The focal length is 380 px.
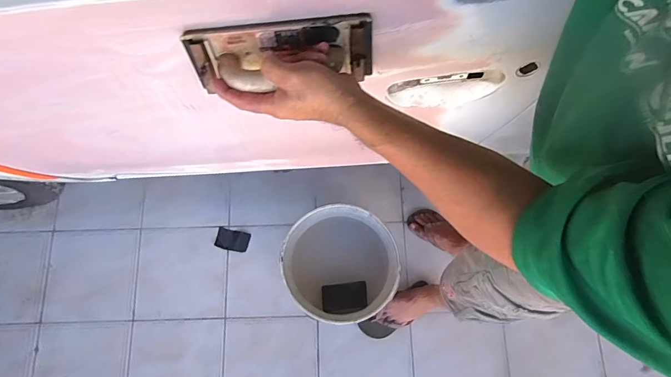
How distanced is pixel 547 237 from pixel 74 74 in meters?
0.586

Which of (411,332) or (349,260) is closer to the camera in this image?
(349,260)

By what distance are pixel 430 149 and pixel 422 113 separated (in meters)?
0.291

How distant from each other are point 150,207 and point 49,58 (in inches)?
36.40

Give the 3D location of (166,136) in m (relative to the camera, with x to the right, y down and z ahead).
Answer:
(-0.320, -0.099, 0.725)

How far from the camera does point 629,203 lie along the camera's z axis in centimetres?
21.3

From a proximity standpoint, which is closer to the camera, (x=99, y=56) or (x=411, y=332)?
(x=99, y=56)

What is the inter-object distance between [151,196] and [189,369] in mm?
592

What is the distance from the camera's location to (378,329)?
4.100ft

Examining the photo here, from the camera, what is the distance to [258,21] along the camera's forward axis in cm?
46.2

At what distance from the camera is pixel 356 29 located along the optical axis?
0.437m

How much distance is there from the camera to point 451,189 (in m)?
0.366

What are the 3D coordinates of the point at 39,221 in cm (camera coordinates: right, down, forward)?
(-105.4, 11.6, 135.7)

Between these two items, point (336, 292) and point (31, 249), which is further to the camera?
point (31, 249)

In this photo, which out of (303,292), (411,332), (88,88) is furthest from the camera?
(411,332)

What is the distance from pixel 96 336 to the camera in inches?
49.47

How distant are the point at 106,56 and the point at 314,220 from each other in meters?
0.713

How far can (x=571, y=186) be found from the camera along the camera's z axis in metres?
0.280

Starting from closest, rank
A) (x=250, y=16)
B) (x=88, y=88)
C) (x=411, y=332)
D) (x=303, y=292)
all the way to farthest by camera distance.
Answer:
(x=250, y=16) → (x=88, y=88) → (x=303, y=292) → (x=411, y=332)

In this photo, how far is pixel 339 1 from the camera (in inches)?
17.32

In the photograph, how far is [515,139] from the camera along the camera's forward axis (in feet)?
2.786

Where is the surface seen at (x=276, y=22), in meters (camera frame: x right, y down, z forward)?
(-0.070, -0.198, 0.454)

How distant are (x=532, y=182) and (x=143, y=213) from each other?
1.303m
